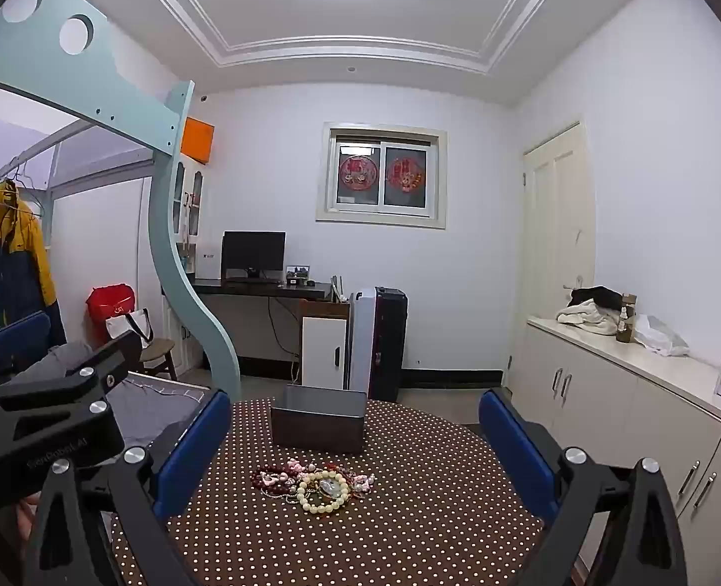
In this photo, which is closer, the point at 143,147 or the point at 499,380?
the point at 143,147

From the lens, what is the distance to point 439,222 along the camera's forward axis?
2.393 m

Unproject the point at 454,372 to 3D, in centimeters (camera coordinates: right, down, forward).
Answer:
(80.5, 66.7, 250.3)

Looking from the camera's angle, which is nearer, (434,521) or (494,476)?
(434,521)

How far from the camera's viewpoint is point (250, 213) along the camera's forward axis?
7.734ft

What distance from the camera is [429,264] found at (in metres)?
2.420

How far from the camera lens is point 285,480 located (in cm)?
34.1

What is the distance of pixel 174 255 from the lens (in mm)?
915

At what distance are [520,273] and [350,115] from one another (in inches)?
76.31

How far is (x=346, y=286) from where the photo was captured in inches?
95.40

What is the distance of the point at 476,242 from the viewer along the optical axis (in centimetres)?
240.0

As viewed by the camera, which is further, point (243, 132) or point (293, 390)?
point (243, 132)

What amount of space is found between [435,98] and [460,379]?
245.3cm

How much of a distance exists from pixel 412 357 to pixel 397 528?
226.5 centimetres

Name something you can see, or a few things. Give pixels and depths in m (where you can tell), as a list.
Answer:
- brown polka-dot cloth (355, 552): 0.234 m
- open dark grey box (319, 423): 0.423 m
- cream bead bracelet (324, 491)

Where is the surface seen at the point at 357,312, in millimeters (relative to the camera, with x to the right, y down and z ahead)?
(-17, 118, 1894)

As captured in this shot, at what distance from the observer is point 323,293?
1876 millimetres

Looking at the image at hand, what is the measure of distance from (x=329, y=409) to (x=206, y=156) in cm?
244.2
